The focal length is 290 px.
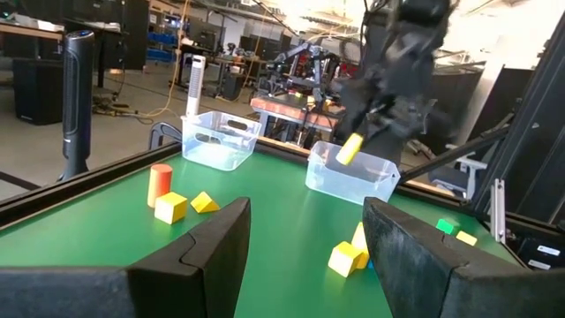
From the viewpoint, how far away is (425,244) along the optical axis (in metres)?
0.069

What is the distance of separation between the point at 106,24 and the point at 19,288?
4.498 m

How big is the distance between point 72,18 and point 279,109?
299.8cm

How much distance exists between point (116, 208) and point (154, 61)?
524.2 cm

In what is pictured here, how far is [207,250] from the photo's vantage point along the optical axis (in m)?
0.065

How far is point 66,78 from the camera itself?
1629 millimetres

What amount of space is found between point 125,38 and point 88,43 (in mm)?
2755

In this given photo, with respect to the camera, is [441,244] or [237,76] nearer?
[441,244]

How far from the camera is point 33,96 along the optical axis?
275.6 centimetres

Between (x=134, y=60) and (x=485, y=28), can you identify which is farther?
(x=134, y=60)

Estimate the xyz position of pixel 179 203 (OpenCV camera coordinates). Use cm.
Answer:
(-14.7, 5.9, 40.1)

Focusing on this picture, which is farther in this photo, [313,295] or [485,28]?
[485,28]

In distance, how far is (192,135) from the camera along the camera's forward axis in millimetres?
608

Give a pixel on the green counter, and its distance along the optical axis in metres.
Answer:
(265, 191), 0.571 metres

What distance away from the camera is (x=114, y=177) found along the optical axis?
488 millimetres

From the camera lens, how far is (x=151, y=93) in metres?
4.570

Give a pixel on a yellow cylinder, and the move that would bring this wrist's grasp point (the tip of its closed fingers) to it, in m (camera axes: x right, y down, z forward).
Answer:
(350, 147), offset (0.117, -0.046, 0.436)

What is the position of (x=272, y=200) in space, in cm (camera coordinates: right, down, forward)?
(-2.3, 7.2, 54.1)

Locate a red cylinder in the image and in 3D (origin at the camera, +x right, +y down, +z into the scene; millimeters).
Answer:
(159, 179), at (-181, 26, 412)

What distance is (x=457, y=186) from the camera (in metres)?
2.291
